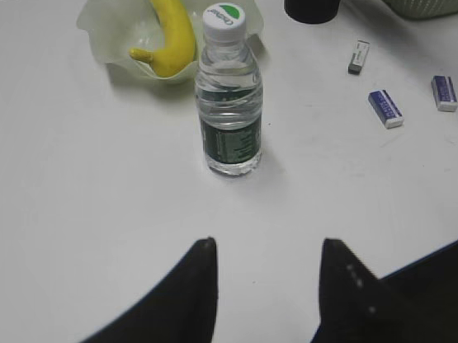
Seen from the camera, the bottle @ [230, 107] lies at a depth of 32.5 centimeters.
Edge to edge, the bottle @ [230, 107] spans 5.4 centimeters.
